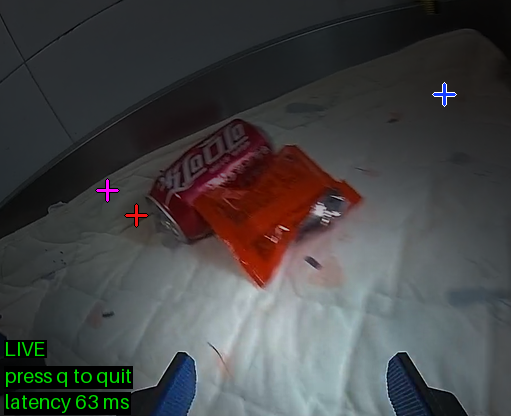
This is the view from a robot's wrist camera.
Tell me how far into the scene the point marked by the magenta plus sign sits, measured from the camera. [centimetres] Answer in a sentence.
It's roughly 32.1 cm from the lens.

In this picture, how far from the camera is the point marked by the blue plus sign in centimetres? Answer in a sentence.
The camera is 36.9 cm from the point marked by the blue plus sign.

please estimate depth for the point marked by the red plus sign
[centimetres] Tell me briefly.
Estimated at 34.3 cm.

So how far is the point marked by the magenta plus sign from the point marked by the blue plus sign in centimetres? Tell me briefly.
Estimated: 39.4 cm.

